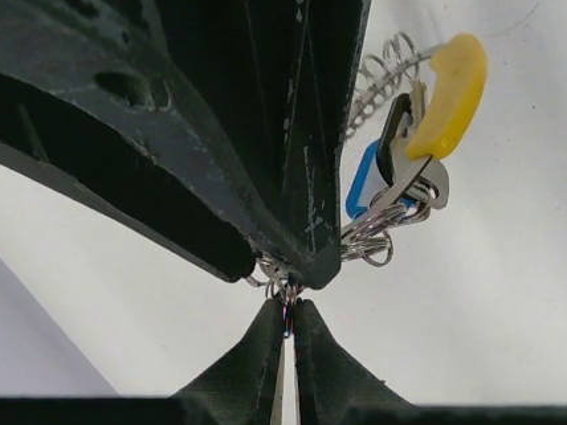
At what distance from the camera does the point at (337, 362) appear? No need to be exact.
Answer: Close to 9 cm.
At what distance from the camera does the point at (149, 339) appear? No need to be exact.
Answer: Close to 60 cm.
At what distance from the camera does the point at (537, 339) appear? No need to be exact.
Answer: Close to 37 cm.
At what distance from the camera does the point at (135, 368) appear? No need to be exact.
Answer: Close to 66 cm.
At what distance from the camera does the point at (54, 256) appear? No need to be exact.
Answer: Close to 59 cm.
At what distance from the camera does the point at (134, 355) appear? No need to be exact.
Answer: Close to 64 cm.
